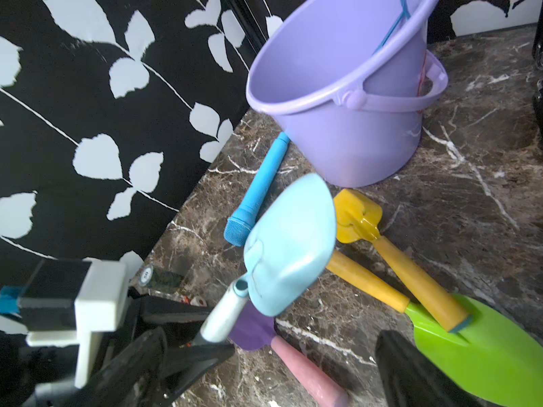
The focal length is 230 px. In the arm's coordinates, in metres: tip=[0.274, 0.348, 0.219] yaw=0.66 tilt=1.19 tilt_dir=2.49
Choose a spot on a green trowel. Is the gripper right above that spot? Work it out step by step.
Green trowel: pixel (495, 355)
Spot straight below the gripper: (380, 373)
Gap right in the image ~ 0.097 m
Gap up in the image ~ 0.009 m
Image right, in the arm's axes = (cos(yaw), sin(yaw)) = (cos(0.66), sin(0.66)) = (0.790, 0.613)
Image up, in the arm's axes = (-sin(yaw), cos(yaw)) = (-0.613, 0.790)
Move = gap right * image right + gap up * image up = 0.097 * (0.790, 0.613) + 0.009 * (-0.613, 0.790) = (0.071, 0.067) m
New position = tip + move = (0.274, 0.348) + (0.071, 0.067) = (0.345, 0.415) m
Distance to move = sqrt(0.071**2 + 0.067**2) = 0.098 m
Lined up (within 0.02 m)? 0.098 >= 0.02, so no
